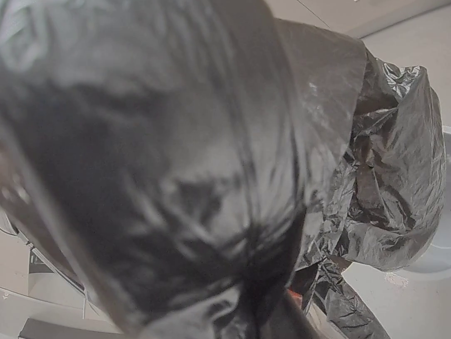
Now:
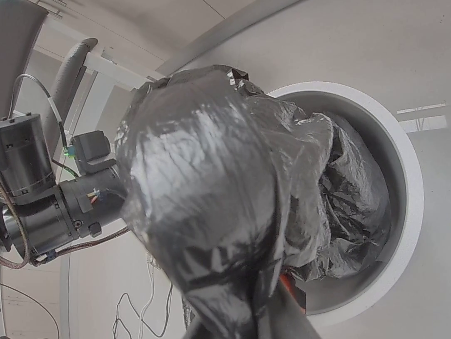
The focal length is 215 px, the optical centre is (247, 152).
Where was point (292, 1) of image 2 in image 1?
[399, 20]
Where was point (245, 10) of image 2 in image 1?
[356, 28]
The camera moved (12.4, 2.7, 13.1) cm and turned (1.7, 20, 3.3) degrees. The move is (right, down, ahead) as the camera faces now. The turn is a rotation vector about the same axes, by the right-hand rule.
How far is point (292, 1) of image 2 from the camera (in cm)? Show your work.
In image 1: (399, 20)
Lens distortion: too large to triangulate
Depth by eye ≈ 60.1 cm
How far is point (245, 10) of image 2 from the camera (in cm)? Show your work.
In image 1: (356, 28)
Lens distortion: too large to triangulate
Depth by eye ≈ 62.5 cm
